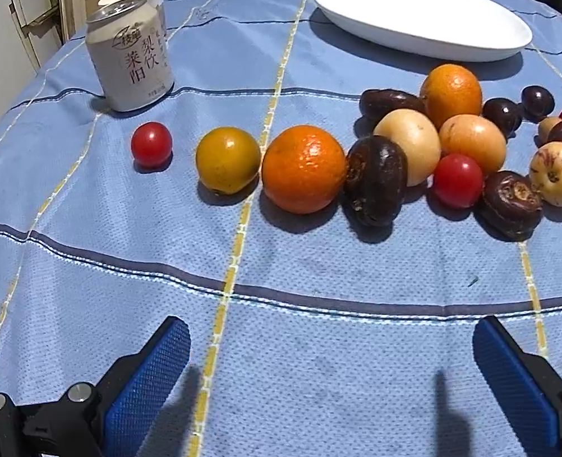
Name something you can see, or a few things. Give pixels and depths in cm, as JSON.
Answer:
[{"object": "can", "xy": [131, 54], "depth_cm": 22.5}]

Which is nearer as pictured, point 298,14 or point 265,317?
point 265,317

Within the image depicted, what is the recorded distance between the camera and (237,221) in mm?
187

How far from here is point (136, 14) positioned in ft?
0.684

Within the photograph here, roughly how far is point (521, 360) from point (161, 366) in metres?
0.102

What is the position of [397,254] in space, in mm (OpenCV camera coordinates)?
(58, 13, 165)

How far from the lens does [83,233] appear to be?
194 mm

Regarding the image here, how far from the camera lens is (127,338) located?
0.153m

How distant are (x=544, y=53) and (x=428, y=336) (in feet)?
1.377

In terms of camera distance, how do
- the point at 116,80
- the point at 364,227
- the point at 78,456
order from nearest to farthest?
the point at 78,456
the point at 364,227
the point at 116,80

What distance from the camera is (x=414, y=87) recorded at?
25.2 cm

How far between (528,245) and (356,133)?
0.132m

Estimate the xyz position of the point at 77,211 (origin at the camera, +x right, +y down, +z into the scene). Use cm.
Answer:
(-13.9, -1.1, 20.5)

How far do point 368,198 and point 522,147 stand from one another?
0.497ft

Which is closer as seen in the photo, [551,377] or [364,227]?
[551,377]

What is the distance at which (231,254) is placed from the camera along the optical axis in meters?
0.176

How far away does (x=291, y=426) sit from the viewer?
124mm

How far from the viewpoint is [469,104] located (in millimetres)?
184
